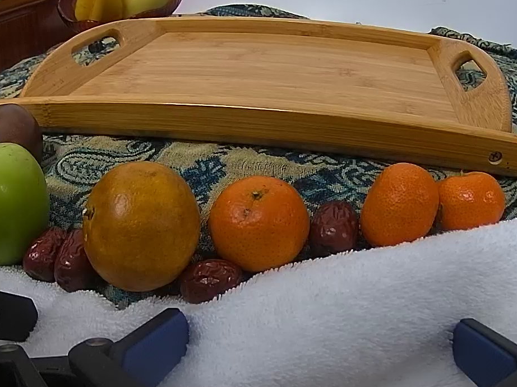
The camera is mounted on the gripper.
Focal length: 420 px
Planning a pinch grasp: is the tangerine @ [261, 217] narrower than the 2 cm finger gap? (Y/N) N
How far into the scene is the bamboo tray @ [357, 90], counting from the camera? 30.1 cm
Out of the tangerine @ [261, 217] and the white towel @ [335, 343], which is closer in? the white towel
